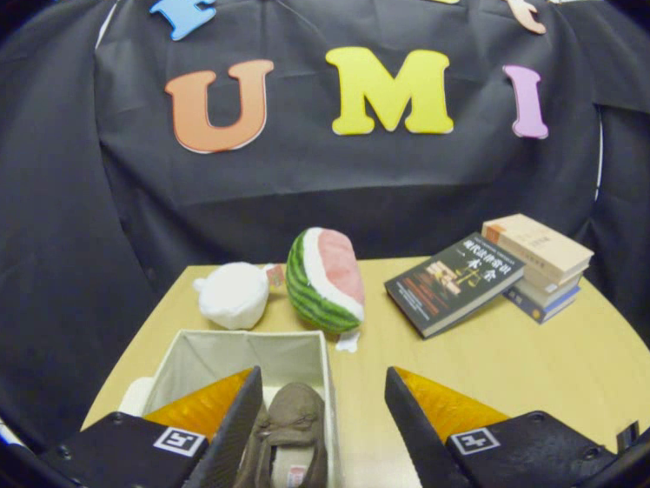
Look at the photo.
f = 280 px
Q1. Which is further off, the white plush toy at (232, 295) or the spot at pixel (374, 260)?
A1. The spot at pixel (374, 260).

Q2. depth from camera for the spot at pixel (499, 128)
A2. Approx. 65.2 cm.

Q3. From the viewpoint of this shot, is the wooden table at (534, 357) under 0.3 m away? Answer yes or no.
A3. No.

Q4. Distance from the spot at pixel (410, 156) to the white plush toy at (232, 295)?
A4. Approx. 60.1 cm.

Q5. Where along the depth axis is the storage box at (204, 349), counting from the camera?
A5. Approx. 33.2 cm.

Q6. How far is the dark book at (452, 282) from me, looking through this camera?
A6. Approx. 51.0 cm.

